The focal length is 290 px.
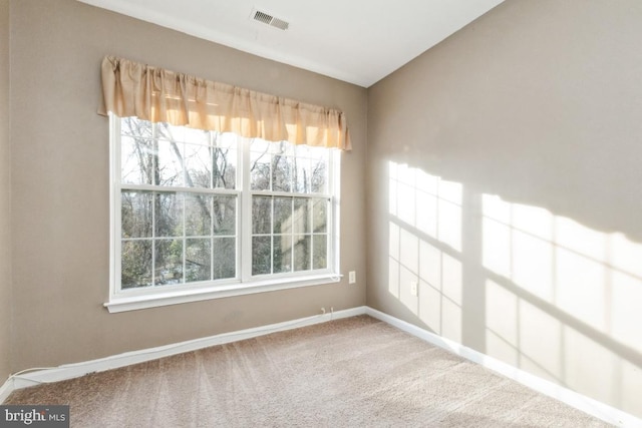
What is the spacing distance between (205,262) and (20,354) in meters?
1.25

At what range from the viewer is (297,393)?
1.89 meters

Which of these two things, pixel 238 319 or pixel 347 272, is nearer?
pixel 238 319

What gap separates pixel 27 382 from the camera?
6.29 ft

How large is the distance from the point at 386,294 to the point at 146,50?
306 centimetres

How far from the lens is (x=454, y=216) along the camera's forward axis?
7.99 ft

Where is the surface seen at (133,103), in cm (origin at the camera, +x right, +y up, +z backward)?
(-138, 81, -217)

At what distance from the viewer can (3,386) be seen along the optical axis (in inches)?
70.6

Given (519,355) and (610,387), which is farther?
(519,355)

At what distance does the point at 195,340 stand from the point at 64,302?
0.94 metres

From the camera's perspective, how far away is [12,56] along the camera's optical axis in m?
1.89

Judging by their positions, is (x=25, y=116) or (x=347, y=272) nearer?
(x=25, y=116)

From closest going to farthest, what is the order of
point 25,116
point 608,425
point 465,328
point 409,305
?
point 608,425, point 25,116, point 465,328, point 409,305

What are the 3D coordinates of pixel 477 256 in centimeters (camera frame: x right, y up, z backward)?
(122, -33, -228)

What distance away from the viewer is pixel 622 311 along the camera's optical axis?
5.28 feet

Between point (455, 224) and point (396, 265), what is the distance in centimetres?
80

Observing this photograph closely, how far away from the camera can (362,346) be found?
257cm

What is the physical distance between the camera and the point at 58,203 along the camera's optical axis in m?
2.01

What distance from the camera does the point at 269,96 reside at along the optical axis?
2742 mm

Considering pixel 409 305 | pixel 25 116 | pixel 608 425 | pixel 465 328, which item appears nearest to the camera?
pixel 608 425

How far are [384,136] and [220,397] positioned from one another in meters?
2.71

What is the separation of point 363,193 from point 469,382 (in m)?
2.03

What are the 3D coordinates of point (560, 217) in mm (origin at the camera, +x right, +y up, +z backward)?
(1496, -19, -1842)
